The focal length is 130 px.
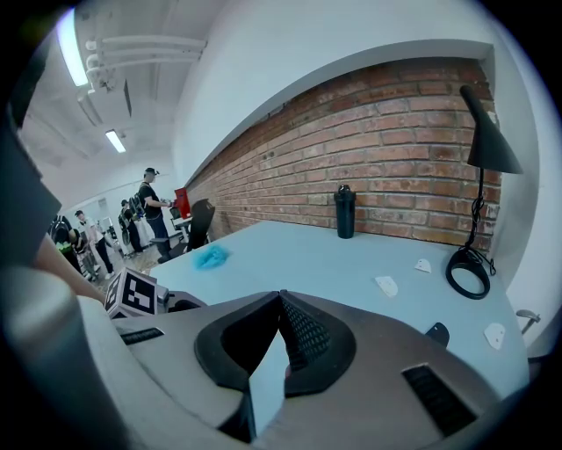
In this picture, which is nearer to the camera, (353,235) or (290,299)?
(290,299)

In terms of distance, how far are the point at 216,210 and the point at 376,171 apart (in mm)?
1862

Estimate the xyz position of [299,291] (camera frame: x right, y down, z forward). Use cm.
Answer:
(4.7, 16.5, 31.3)

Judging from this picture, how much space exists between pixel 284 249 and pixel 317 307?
0.461 metres

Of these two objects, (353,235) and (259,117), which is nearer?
(353,235)

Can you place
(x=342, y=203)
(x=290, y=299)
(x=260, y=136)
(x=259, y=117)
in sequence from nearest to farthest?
(x=290, y=299), (x=342, y=203), (x=259, y=117), (x=260, y=136)

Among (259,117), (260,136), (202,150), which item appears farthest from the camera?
(202,150)

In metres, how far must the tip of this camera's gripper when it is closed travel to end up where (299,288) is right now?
0.246

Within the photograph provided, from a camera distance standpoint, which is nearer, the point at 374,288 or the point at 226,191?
the point at 374,288

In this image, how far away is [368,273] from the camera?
0.311 metres

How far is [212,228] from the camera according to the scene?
7.470 feet

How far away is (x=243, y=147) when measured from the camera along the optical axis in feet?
2.993

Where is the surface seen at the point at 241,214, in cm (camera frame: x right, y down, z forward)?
(-38.3, -10.7, 126.1)

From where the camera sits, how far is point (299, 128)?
0.573 metres

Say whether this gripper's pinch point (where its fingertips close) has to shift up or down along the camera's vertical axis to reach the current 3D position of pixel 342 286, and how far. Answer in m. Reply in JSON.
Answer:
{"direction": "down", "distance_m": 0.098}

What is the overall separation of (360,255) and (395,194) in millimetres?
271

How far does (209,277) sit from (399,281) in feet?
1.880

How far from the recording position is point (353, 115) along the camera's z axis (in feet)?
1.295

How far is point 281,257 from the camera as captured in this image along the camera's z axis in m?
0.477

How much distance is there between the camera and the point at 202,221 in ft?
4.322

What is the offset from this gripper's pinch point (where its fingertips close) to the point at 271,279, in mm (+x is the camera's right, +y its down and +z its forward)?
(-21, 103, 268)

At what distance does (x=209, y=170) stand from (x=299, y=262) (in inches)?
67.10

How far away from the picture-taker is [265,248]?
0.568 meters

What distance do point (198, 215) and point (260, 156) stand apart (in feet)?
2.896

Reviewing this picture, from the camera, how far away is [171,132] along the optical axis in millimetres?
2516

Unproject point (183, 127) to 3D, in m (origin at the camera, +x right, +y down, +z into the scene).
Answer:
(-1.608, -1.607, 1.582)

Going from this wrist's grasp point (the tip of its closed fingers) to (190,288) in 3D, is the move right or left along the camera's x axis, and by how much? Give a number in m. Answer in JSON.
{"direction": "left", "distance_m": 0.290}
